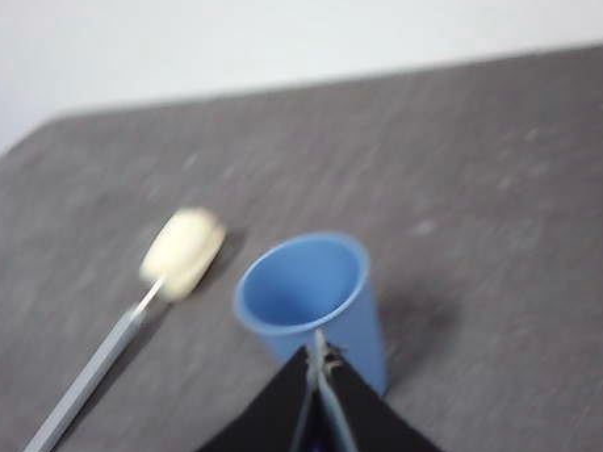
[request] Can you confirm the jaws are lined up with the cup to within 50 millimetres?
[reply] no
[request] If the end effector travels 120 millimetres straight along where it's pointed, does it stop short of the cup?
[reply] yes
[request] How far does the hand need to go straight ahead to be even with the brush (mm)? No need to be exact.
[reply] 335 millimetres
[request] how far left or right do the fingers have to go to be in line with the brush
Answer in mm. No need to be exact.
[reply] left: 165 millimetres
